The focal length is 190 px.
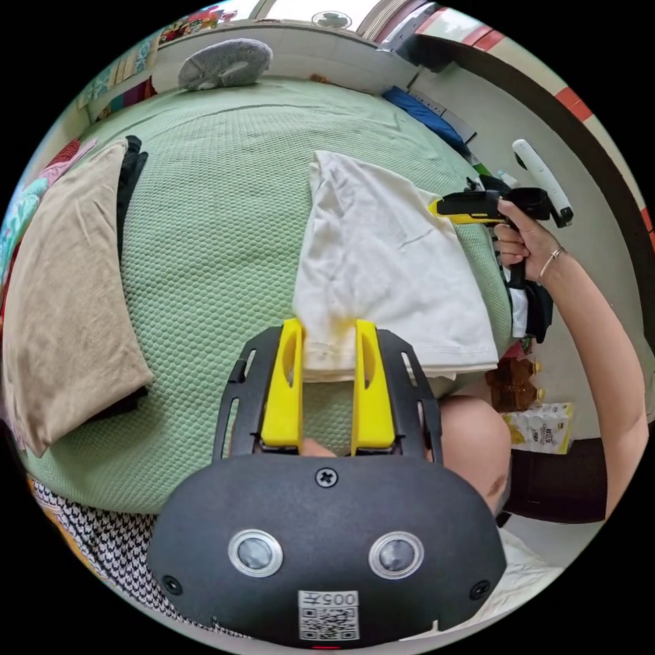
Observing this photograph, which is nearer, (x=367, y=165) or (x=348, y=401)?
(x=348, y=401)

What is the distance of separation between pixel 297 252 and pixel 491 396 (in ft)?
4.576

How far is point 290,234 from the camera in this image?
0.638 feet

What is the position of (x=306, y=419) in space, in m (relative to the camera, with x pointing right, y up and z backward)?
(-0.022, -0.080, -0.165)

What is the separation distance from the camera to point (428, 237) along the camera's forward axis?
23.4 cm

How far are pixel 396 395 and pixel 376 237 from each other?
0.194m

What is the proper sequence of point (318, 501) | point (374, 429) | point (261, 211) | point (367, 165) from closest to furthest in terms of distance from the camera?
point (318, 501), point (374, 429), point (261, 211), point (367, 165)

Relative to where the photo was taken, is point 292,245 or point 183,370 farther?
point 292,245

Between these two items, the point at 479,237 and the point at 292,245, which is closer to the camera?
the point at 292,245

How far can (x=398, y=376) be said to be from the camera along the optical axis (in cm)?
8.6

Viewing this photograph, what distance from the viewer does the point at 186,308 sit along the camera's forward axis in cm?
14.7

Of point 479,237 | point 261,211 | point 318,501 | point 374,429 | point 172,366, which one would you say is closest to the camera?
point 318,501

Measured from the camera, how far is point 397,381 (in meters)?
0.084

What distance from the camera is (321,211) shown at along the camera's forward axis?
0.611ft

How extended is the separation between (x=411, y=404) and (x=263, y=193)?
264mm

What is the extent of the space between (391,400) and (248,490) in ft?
0.208

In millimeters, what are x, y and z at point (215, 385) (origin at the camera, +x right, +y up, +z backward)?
(-101, -46, -148)

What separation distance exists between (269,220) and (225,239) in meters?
0.054

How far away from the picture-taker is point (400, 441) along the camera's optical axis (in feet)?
0.204

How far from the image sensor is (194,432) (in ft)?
0.447

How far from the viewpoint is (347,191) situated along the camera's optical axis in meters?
0.212

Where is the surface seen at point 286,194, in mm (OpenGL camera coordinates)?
(-55, 174, -202)

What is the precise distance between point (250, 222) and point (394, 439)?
229mm
